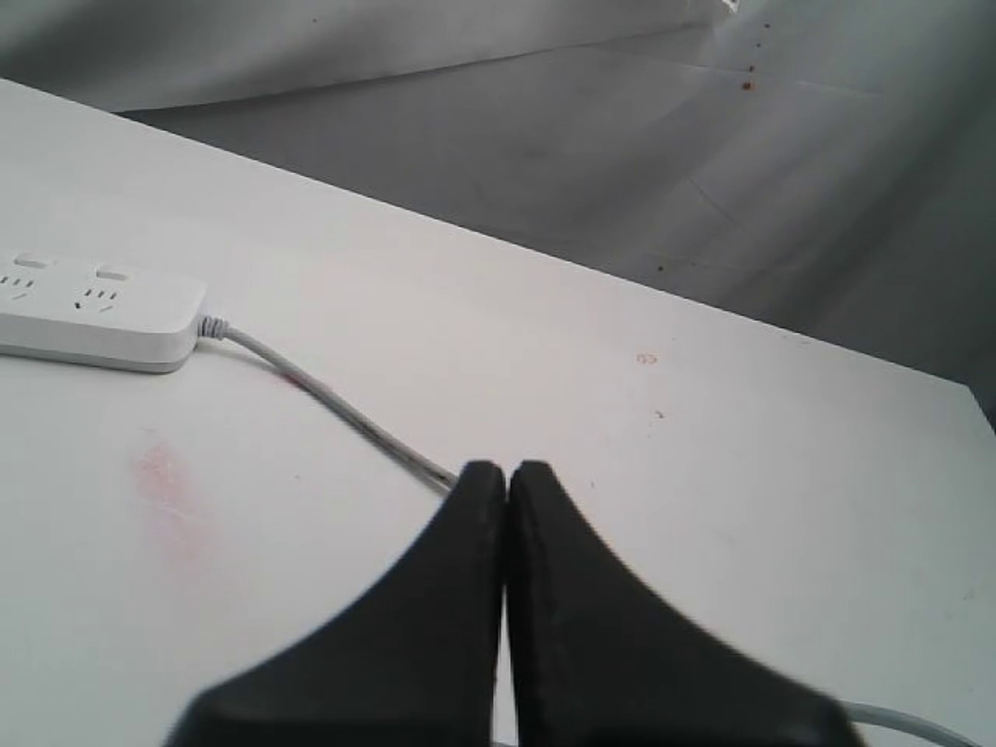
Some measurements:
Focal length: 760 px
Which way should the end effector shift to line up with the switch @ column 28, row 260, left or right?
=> left
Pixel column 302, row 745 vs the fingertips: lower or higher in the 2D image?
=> lower
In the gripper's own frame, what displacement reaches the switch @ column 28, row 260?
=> 262 mm to the left / 38 mm down / 328 mm forward
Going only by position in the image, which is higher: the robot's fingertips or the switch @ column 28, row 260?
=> the switch @ column 28, row 260
